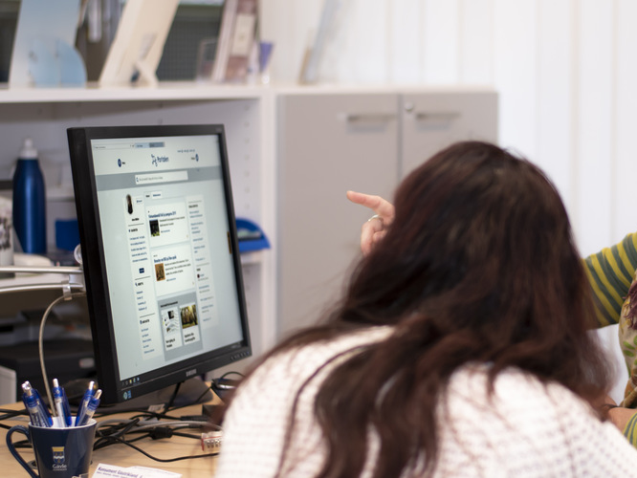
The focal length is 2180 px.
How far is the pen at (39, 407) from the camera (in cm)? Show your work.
Edge pixels: (28, 381), (43, 427)
True size across the view ≈ 6.3 cm
Size in the image = √((43 − 28)² + (427 − 381)²) = 48 px
Depth = focal length × true size / size in the image = 2180 × 6.3 / 48 = 286.1 cm
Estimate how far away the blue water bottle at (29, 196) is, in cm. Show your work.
Edge pixels: (29, 139), (29, 254)
True size across the view ≈ 18.7 cm
Size in the image = 254 − 139 = 115 px
Depth = focal length × true size / size in the image = 2180 × 18.7 / 115 = 354.5 cm
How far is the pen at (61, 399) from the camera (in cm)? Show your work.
Edge pixels: (54, 378), (67, 426)
True size across the view ≈ 6.6 cm
Size in the image = √((67 − 54)² + (426 − 378)²) = 50 px
Depth = focal length × true size / size in the image = 2180 × 6.6 / 50 = 287.8 cm
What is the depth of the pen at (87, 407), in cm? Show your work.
Edge pixels: (99, 389), (79, 426)
True size across the view ≈ 5.5 cm
Size in the image = √((99 − 79)² + (426 − 389)²) = 42 px
Depth = focal length × true size / size in the image = 2180 × 5.5 / 42 = 285.5 cm
